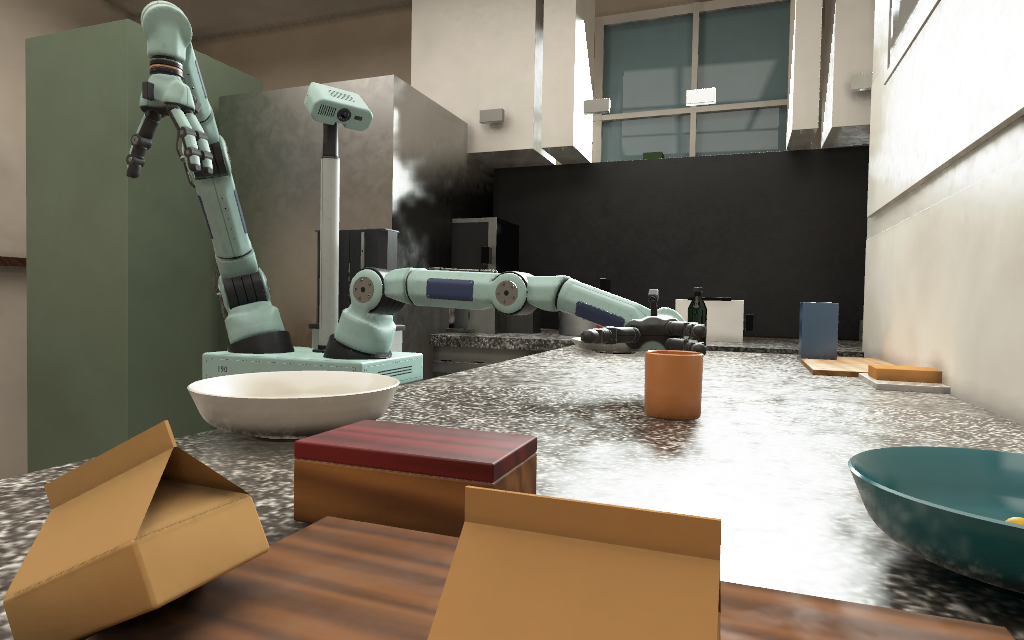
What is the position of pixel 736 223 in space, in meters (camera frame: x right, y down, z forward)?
(1.103, -0.474, 3.055)

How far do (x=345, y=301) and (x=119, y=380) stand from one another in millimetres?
1254

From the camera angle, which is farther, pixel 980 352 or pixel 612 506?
pixel 980 352

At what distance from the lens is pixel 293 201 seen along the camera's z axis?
265.6cm

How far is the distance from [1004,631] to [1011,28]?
115.2cm

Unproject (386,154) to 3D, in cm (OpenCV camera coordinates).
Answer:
(-50.3, -66.3, 249.3)

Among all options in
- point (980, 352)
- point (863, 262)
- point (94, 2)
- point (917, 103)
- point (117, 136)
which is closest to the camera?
point (980, 352)

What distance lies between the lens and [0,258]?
132.64 inches

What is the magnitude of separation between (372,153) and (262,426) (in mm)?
2000

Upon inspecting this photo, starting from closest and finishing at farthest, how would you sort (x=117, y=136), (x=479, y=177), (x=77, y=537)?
1. (x=77, y=537)
2. (x=117, y=136)
3. (x=479, y=177)

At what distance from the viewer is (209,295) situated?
283.0 cm

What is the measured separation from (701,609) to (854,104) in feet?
9.386

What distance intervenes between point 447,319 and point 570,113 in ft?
3.744

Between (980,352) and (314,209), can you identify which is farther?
(314,209)

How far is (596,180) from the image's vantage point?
3.291 m

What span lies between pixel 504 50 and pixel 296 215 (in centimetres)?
131.2

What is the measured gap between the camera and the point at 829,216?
291.3 cm

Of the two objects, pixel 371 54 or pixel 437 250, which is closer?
pixel 437 250

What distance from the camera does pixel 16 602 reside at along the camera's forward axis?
296mm

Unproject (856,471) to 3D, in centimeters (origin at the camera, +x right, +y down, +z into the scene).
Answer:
(24.3, 10.7, 43.9)

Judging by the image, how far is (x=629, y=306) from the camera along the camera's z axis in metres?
1.310

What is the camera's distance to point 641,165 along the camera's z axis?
3208 millimetres

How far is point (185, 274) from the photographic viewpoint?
270.5 centimetres
